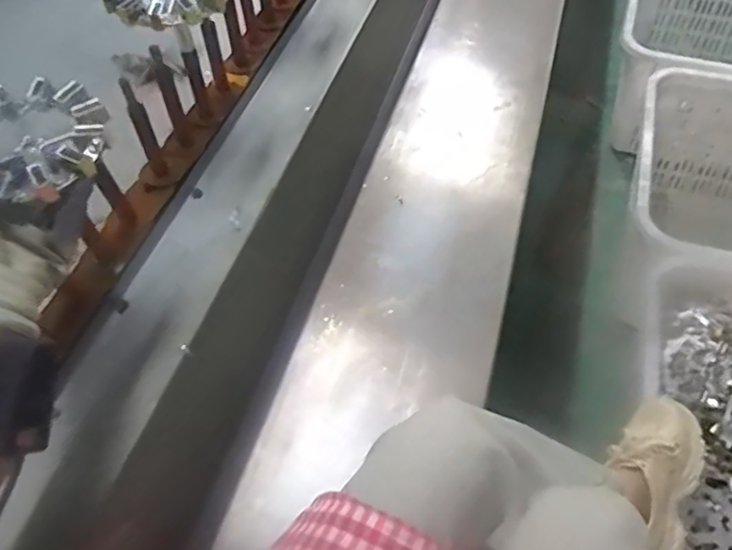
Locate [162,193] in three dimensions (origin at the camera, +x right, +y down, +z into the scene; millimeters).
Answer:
(-224, -91, 687)

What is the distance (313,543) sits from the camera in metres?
0.520

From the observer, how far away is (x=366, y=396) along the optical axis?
74.1 cm

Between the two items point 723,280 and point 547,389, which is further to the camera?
point 547,389

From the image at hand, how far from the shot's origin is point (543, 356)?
55.18 inches

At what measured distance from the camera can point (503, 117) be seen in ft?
3.254

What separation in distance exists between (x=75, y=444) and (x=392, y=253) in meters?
0.451

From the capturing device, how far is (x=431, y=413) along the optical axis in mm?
591

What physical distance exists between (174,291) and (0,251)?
19.8 cm

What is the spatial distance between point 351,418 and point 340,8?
1.939ft

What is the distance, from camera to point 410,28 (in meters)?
1.131

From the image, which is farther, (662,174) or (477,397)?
(662,174)

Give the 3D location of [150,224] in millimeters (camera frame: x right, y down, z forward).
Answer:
(-230, -56, 667)

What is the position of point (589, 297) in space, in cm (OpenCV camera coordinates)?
(64.2, 6.3, 169.9)

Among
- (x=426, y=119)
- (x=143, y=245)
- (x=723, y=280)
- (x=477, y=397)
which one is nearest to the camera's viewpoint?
(x=143, y=245)

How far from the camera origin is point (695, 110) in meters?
1.447

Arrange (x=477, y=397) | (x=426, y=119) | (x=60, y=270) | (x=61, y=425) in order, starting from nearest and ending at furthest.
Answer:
(x=60, y=270) → (x=61, y=425) → (x=477, y=397) → (x=426, y=119)

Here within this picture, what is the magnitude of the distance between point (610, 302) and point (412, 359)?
1089 millimetres

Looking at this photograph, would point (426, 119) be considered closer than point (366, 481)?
No

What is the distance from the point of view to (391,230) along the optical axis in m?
0.875

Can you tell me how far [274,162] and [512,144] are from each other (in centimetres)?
42.1

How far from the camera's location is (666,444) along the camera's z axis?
82.3 cm

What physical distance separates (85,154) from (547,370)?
1169mm
